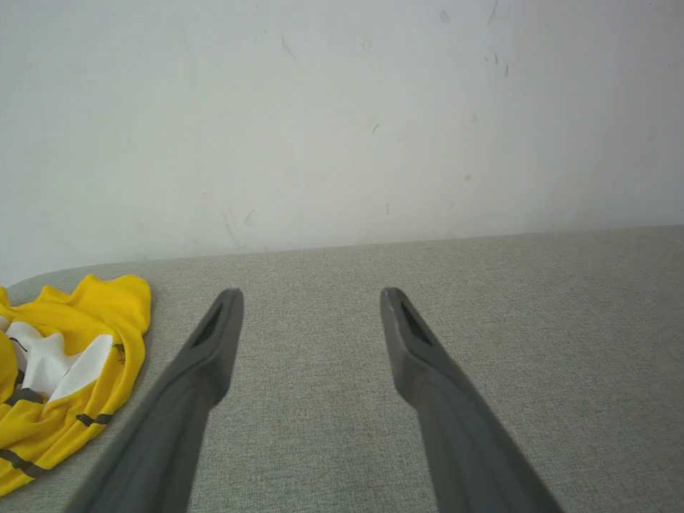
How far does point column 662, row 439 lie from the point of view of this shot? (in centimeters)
~23.0 centimeters

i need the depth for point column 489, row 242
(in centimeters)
~46.5 centimeters

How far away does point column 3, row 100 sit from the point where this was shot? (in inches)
~16.9 inches

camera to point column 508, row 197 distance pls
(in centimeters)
~59.9 centimeters

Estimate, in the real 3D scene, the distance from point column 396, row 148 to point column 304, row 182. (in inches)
~5.8 inches

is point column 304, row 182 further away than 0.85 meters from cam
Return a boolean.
False

